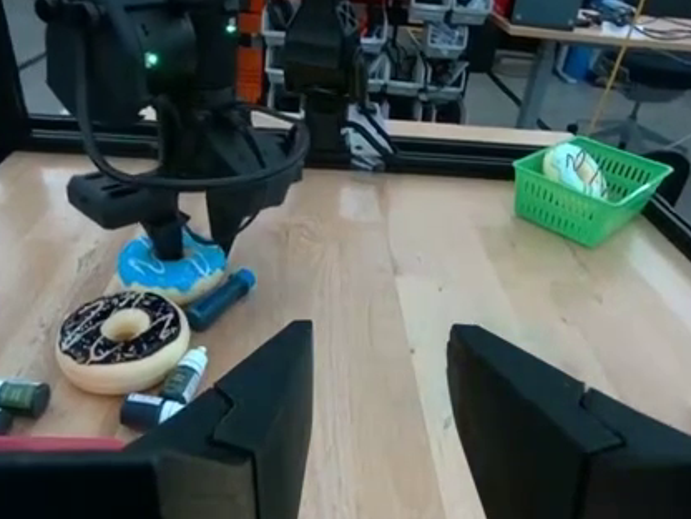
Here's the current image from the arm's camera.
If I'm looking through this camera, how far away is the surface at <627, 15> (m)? Approximately 2.220m.
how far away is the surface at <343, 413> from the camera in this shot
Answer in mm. Approximately 338mm.
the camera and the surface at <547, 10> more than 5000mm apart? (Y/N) N.
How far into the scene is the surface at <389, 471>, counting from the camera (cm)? Approximately 30.8cm.
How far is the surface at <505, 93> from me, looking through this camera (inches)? Approximately 137.3in.
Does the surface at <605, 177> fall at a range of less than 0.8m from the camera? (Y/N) Y.
